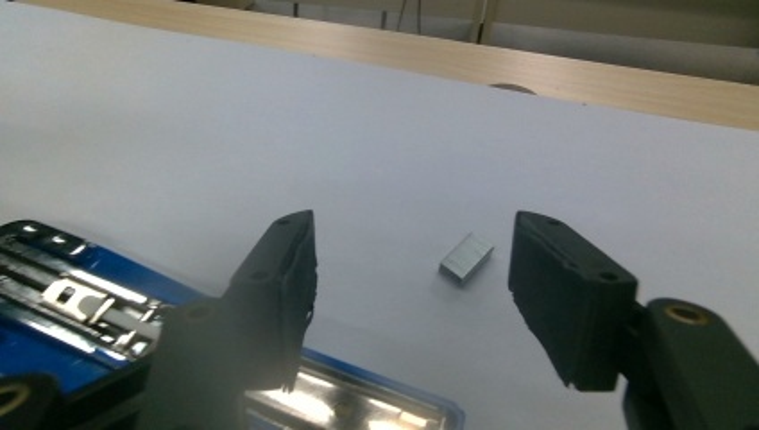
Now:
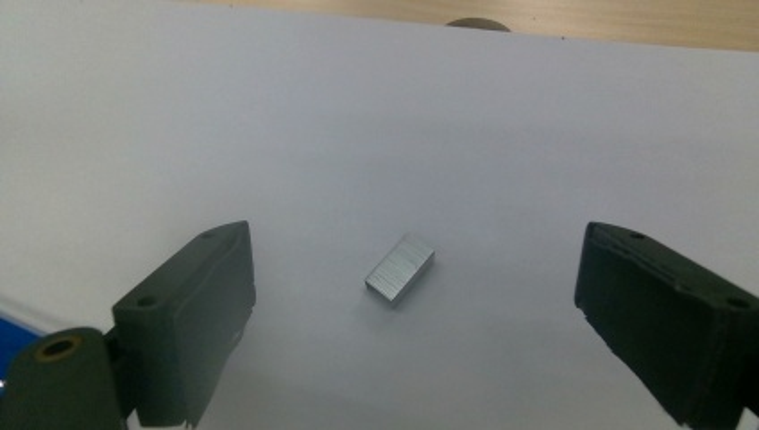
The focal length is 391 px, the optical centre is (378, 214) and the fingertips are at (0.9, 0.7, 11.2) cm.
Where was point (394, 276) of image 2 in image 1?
[464, 262]
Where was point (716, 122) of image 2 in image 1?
[707, 175]
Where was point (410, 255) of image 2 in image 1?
[475, 247]
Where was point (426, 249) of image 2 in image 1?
[488, 244]
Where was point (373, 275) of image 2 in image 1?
[447, 258]
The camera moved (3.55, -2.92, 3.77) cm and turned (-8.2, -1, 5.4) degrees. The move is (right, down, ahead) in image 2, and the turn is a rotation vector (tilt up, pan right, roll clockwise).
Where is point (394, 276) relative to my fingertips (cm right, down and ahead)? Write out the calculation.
Match in image 1: (464, 262)
Lens distortion: small
With the camera's turn undone = (464, 262) rotated by (8.2, 1, -5.4) degrees = (472, 197)
Shift in y = 197 - 276 = -79 px
Pixels from centre = 197 - 214 = -17 px
Depth = (focal length · move down - pixels from centre · move ahead) / shift = (391 · (-2.92) - (-17) · 3.77) / (-79) = (-1141.72 - (-64.09)) / (-79) = -1077.63 / (-79) = 13.6 cm
Right of the camera = (x - centre x) · depth / focal length = (394 - 378) · 13.6 / 391 = 0.6 cm
Down from the camera = (y - centre y) · depth / focal length = (276 - 214) · 13.6 / 391 = 2.2 cm
Offset = (right, down, depth) - fingertips = (0.6, 2.2, 13.6) - (0.9, 0.7, 11.2) = (-0.3, 1.5, 2.4) cm
Between the fingers? no
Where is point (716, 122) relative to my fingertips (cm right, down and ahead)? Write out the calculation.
Match in image 1: (707, 175)
Lens distortion: small
With the camera's turn undone = (707, 175) rotated by (8.2, 1, -5.4) degrees = (721, 83)
Shift in y = 83 - 122 = -39 px
Pixels from centre = 83 - 214 = -131 px
Depth = (focal length · move down - pixels from centre · move ahead) / shift = (391 · (-2.92) - (-131) · 3.77) / (-39) = (-1141.72 - (-493.87)) / (-39) = -647.85 / (-39) = 16.6 cm
Right of the camera ≈ 14.5 cm
Down from the camera ≈ -3.9 cm
Offset = (right, down, depth) - fingertips = (14.5, -3.9, 16.6) - (0.9, 0.7, 11.2) = (13.6, -4.6, 5.4) cm
Between the fingers? no
